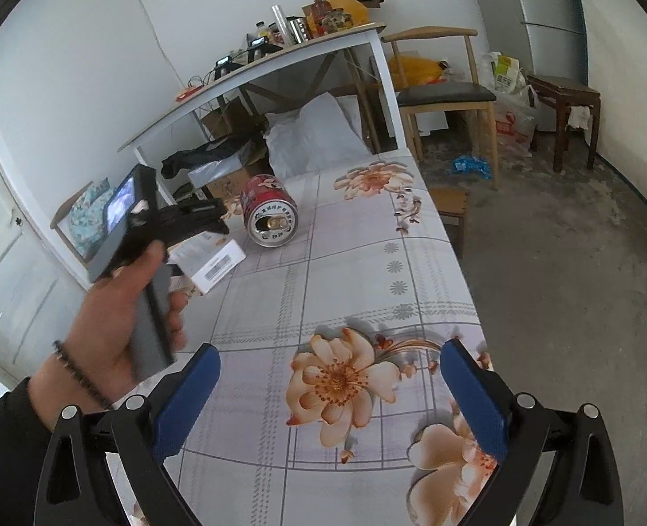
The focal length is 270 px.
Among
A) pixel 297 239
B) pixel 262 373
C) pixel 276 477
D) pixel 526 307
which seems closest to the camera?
pixel 276 477

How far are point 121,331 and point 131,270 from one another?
50mm

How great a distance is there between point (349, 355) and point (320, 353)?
0.88 inches

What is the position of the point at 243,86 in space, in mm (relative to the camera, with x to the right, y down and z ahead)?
(-553, -1213, 1555)

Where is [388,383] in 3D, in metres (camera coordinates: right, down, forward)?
(0.040, 0.074, 0.155)

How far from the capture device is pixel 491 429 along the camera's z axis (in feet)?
0.20

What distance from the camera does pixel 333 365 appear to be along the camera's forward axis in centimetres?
17.6

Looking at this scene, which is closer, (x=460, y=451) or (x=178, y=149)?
(x=460, y=451)

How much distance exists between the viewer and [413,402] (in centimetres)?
14.1

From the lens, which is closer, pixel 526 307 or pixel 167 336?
pixel 167 336

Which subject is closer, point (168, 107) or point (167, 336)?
point (167, 336)

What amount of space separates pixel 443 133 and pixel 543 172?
67.1 cm

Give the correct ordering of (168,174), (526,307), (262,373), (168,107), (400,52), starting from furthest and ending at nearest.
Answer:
(168,107), (400,52), (168,174), (526,307), (262,373)

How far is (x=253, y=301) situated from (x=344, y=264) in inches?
3.64

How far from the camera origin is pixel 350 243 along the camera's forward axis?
0.26m

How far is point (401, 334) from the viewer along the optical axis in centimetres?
17.6

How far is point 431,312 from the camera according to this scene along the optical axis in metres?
0.18

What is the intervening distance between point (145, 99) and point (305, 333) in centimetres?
233.4

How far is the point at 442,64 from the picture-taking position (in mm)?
1361

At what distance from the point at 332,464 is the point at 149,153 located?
7.097 feet

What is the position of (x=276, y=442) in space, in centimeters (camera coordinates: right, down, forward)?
(-3.1, 11.5, 14.9)

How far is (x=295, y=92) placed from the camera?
5.264ft

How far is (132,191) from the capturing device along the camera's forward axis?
199mm
